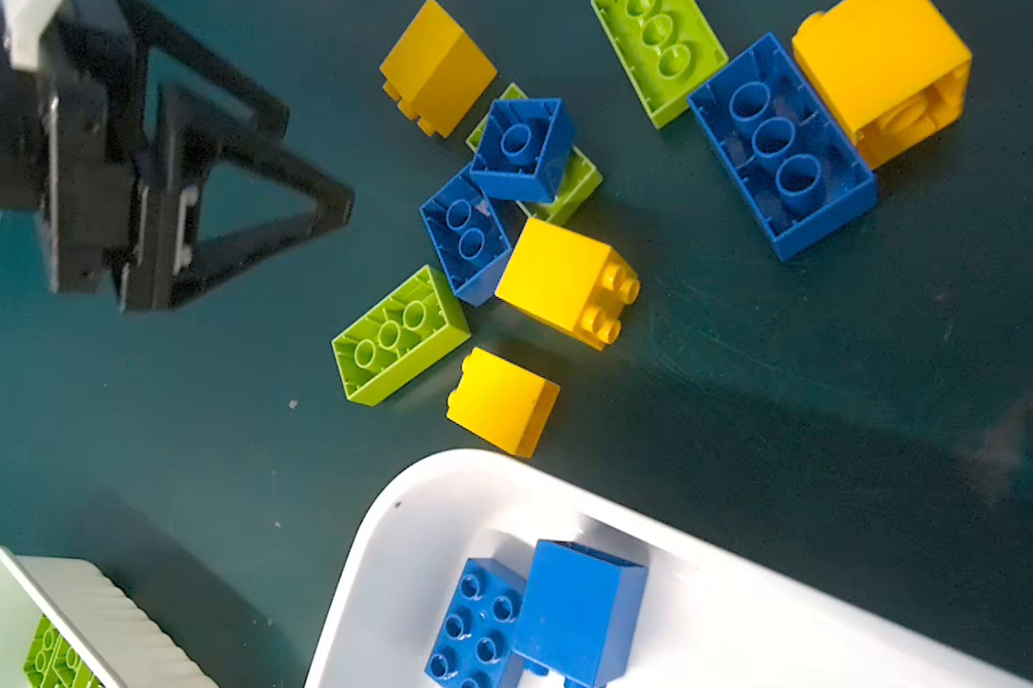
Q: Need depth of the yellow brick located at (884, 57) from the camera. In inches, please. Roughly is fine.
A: 7in
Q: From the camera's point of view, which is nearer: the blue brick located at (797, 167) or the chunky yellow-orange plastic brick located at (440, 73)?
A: the blue brick
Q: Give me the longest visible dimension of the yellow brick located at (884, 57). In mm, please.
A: 48mm
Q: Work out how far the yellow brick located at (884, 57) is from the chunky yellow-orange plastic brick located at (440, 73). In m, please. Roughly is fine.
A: 0.18m
